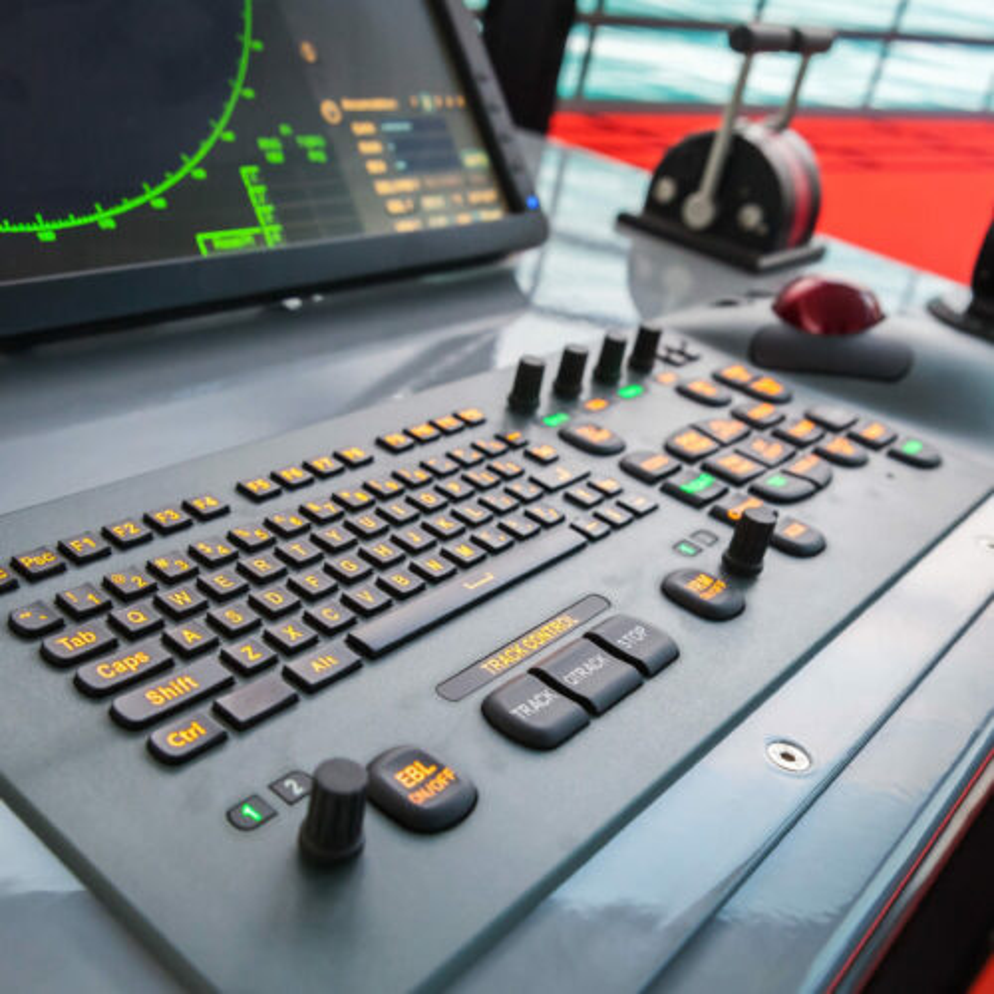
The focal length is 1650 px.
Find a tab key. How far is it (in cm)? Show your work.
Position in the image: (78, 645)
Opposite edges: (42, 655), (116, 637)
Span in the image = sqrt((116 - 42)^2 + (655 - 637)^2) = 76 px
True span: about 2.1 cm
Depth = focal length * true span / span in the image = 1650 * 2.1 / 76 = 45.6 cm
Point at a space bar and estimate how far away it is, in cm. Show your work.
Position in the image: (464, 593)
Opposite edges: (354, 647), (579, 535)
Span in the image = sqrt((579 - 354)^2 + (647 - 535)^2) = 251 px
True span: about 7.7 cm
Depth = focal length * true span / span in the image = 1650 * 7.7 / 251 = 50.6 cm
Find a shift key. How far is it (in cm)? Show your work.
Position in the image: (169, 694)
Opposite edges: (114, 718), (227, 670)
Span in the image = sqrt((227 - 114)^2 + (718 - 670)^2) = 123 px
True span: about 3.3 cm
Depth = focal length * true span / span in the image = 1650 * 3.3 / 123 = 44.3 cm
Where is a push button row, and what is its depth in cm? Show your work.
Position in the image: (579, 682)
Opposite edges: (497, 728), (664, 633)
Span in the image = sqrt((664 - 497)^2 + (728 - 633)^2) = 192 px
True span: about 5.6 cm
Depth = focal length * true span / span in the image = 1650 * 5.6 / 192 = 48.1 cm
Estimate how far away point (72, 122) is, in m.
0.623
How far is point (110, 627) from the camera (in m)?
0.469
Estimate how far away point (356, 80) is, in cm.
74.8
